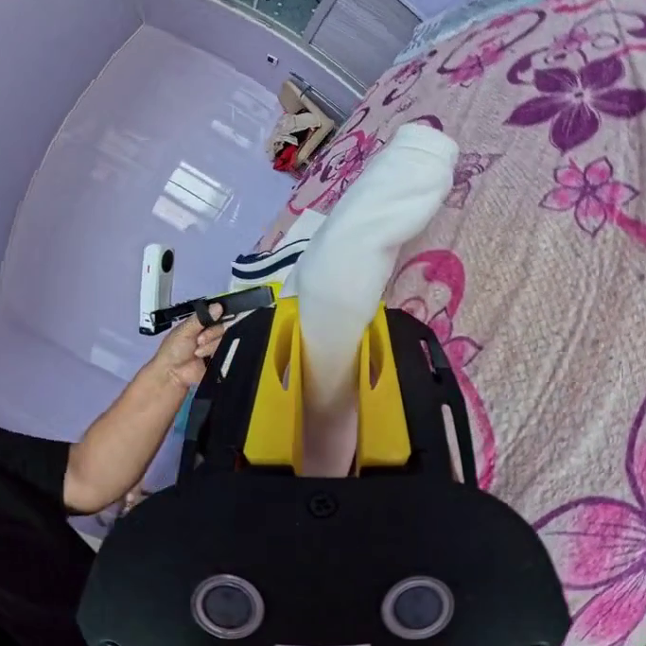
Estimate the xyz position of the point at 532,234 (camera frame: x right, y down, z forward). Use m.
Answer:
(0.122, -0.049, 0.120)

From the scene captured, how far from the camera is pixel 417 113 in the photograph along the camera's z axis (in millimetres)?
302

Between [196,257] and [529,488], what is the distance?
238.2 centimetres

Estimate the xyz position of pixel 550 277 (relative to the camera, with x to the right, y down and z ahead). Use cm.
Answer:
(11.6, -2.1, 10.5)

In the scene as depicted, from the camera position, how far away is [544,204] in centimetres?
11.7

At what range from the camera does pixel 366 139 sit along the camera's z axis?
0.427m

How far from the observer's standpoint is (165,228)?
74.41 inches

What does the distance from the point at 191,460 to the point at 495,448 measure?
0.118m

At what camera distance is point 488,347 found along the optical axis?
122mm

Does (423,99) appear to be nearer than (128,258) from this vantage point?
Yes

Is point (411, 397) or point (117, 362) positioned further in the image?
point (117, 362)

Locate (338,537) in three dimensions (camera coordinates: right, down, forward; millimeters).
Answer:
(3, 41, 42)

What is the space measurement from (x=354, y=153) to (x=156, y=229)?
205.7cm

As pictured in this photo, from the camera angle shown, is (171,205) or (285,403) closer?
(285,403)

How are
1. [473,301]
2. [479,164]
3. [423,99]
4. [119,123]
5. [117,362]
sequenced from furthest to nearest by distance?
[117,362]
[119,123]
[423,99]
[479,164]
[473,301]

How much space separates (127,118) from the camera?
1.403 metres

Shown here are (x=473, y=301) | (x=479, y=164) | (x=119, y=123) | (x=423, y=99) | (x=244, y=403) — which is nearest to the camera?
(x=244, y=403)

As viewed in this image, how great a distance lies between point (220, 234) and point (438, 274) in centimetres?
222.9

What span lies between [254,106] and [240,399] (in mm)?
2515

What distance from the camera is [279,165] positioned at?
6.001 feet

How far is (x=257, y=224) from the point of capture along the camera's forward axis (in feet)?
7.012

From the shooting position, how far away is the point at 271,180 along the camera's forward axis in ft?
6.649

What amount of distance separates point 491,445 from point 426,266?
0.432ft
